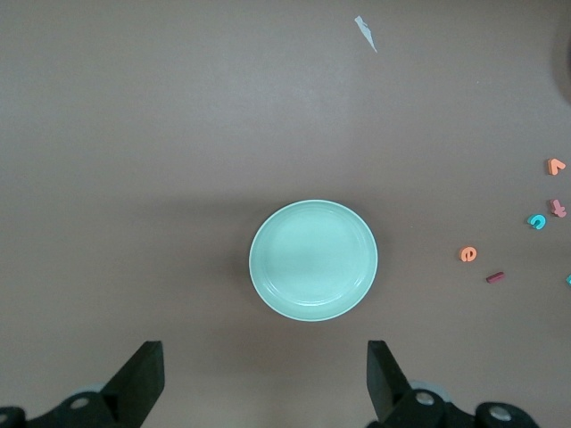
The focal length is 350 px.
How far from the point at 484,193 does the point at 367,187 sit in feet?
0.622

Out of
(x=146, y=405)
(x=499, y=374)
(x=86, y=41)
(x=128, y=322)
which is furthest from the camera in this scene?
(x=499, y=374)

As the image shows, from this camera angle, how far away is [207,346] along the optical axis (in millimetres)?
579

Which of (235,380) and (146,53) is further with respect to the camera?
(235,380)

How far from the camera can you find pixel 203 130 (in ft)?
1.652

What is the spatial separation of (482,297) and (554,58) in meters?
0.384

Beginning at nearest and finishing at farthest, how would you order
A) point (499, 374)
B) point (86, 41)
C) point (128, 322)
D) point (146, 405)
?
point (146, 405) → point (86, 41) → point (128, 322) → point (499, 374)

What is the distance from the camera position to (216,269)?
55.1cm

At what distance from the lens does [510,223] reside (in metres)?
0.559

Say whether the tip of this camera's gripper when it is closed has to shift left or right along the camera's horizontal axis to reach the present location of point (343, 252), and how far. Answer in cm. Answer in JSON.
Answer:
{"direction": "right", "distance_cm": 9.7}

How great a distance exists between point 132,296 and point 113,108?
0.952 ft

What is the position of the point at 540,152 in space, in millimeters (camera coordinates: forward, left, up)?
(536, -394, 102)

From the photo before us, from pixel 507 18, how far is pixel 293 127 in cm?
34.2

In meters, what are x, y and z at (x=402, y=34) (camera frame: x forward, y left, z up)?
(0.489, -0.163, 0.262)

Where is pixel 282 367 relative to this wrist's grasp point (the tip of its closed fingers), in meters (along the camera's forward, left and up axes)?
(0.431, 0.000, -0.197)

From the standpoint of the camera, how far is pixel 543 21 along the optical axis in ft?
1.622

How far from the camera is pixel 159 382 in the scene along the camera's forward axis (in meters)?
0.145

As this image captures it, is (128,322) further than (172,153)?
Yes

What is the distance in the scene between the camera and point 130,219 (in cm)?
52.6

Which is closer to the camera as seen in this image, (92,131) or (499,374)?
(92,131)

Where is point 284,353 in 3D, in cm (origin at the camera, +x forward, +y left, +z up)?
(59.0, 0.7, -23.2)

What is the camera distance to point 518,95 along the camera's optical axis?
1.691 feet

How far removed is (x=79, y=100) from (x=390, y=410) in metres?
0.548

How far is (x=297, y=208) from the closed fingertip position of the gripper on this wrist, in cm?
36.9

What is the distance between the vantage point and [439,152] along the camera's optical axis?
0.528 metres

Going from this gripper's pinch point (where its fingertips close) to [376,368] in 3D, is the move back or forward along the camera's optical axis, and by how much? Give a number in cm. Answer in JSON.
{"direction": "back", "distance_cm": 3.2}

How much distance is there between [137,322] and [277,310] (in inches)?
9.10
